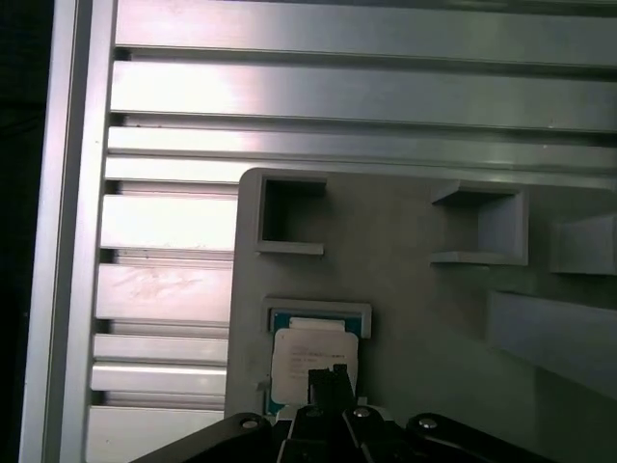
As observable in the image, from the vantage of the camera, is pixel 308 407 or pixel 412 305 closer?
pixel 308 407

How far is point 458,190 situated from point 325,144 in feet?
0.269

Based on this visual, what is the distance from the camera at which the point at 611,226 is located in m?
0.176

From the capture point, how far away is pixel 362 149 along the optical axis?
0.224 m

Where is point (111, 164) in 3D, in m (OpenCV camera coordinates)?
(-0.114, -0.042, 0.222)

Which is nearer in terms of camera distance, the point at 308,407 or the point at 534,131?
the point at 308,407

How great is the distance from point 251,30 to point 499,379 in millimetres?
246

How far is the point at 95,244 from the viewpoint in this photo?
21.9cm

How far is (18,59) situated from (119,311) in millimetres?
1253

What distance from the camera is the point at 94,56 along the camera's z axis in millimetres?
225

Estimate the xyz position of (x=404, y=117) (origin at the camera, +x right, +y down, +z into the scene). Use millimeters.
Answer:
(58, -70, 225)

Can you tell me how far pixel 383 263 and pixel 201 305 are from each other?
0.105 metres

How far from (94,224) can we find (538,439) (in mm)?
276

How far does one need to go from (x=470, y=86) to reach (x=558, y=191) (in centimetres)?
7.9

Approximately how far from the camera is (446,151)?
0.736 ft

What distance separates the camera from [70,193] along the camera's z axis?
22.0 cm

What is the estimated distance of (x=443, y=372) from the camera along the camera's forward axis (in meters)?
0.209

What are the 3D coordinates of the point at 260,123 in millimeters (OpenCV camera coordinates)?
(-27, -66, 225)

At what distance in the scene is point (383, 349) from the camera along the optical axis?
0.209 metres

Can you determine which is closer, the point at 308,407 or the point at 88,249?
the point at 308,407

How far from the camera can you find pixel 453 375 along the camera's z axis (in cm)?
20.9
